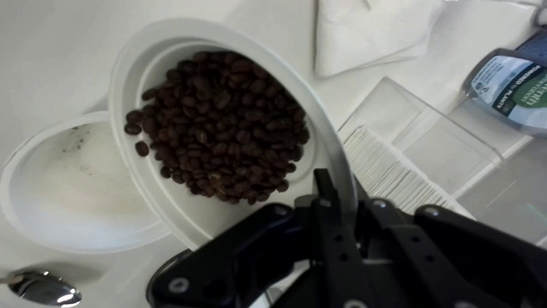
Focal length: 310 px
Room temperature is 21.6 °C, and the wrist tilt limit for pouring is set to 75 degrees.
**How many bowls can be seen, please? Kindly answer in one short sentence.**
There are two bowls.

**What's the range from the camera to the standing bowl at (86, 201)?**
approximately 31.6 cm

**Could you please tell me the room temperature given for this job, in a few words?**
21.6 °C

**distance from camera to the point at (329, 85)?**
approximately 35.3 cm

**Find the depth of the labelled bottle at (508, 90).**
approximately 39.5 cm

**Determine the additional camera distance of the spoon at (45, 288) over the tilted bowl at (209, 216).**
approximately 14.6 cm

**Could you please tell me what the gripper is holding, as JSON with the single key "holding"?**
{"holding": "white bowl of dark brown beans"}

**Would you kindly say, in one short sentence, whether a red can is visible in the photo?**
No, there is no red can visible.

